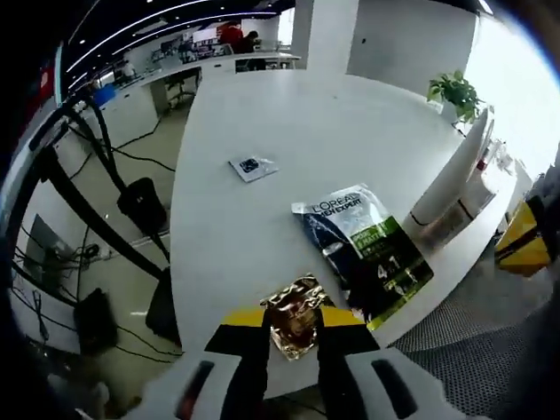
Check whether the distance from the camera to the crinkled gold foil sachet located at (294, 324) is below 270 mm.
Yes.

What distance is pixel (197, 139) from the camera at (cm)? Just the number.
32.1

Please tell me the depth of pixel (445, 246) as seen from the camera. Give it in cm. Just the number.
18.4

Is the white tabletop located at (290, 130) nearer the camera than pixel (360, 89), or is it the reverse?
white tabletop located at (290, 130)

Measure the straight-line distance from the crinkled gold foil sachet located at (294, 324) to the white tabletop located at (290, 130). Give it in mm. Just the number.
322

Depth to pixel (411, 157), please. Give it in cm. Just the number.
31.3

